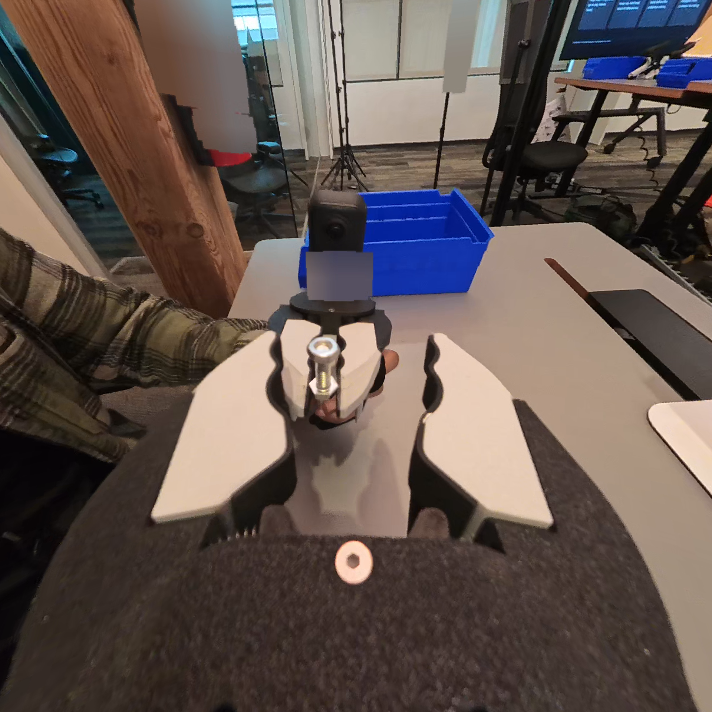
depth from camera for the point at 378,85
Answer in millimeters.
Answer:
3942 millimeters.
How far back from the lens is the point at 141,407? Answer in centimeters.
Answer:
125.3 centimeters.
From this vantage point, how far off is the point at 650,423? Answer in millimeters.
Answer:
326 millimeters.
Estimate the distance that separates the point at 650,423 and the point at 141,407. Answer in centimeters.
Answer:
153.9 centimeters.
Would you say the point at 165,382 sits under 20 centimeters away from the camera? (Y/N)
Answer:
N.
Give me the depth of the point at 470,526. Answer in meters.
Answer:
0.064 meters.
